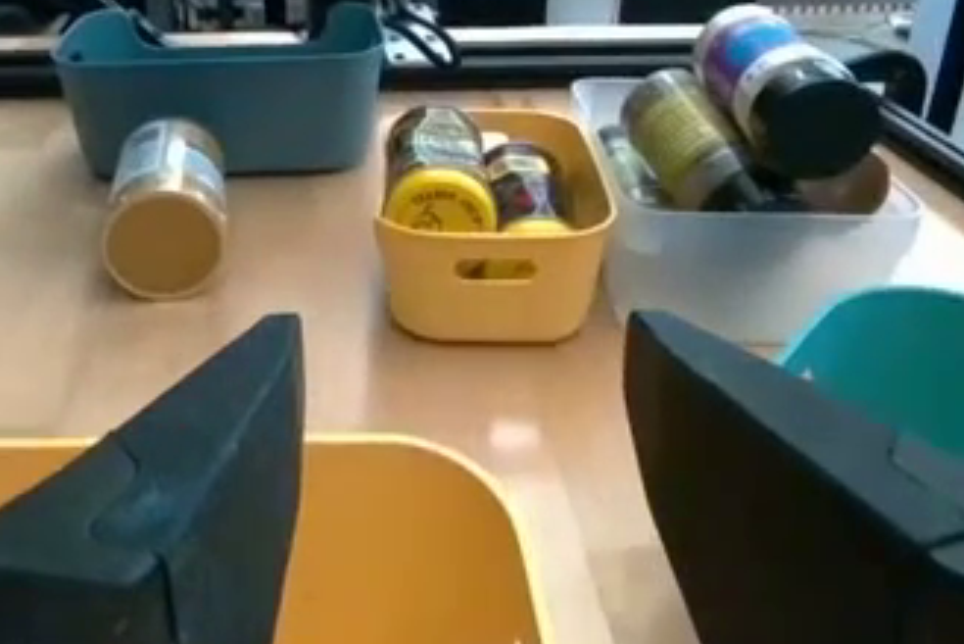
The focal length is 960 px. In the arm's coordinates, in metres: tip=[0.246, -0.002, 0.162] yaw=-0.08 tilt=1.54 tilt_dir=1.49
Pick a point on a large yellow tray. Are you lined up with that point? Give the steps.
Large yellow tray: pixel (409, 630)
Going straight down, the gripper lands: below the image
Gap right in the image ≈ 0.001 m
Gap up in the image ≈ 0.103 m
Image right, in the arm's axes = (cos(yaw), sin(yaw)) = (cos(-0.08), sin(-0.08)) = (0.997, -0.080)
Image up, in the arm's axes = (-sin(yaw), cos(yaw)) = (0.080, 0.997)
Move = gap right × image right + gap up × image up = 0.001 × (0.997, -0.080) + 0.103 × (0.080, 0.997) = (0.009, 0.103) m
Goal = tip + move = (0.246, -0.002) + (0.009, 0.103) = (0.255, 0.101) m
Distance to move = √(0.009² + 0.103²) = 0.103 m
Lined up (within 0.02 m)? 0.103 ≥ 0.02, so no
